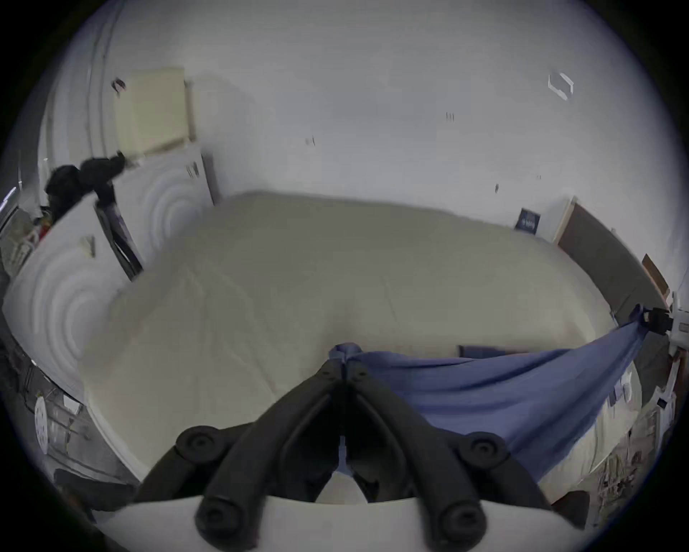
Out of pixel (457, 176) and pixel (427, 336), the one further from the camera is pixel (457, 176).
The distance between the camera and pixel (266, 253) comes out to 56.5 cm.
The camera sees pixel (336, 154) at a depth of 86.3 cm.
Relative to the camera, pixel (321, 293) sits at a depth of 45.8 cm.
Pixel (223, 252) has a depth from the camera of 56.6 cm.
In camera coordinates, pixel (379, 115) has a depth of 71.2 cm.
Between pixel (266, 253) and pixel (223, 252), the distance is 15.4 cm.
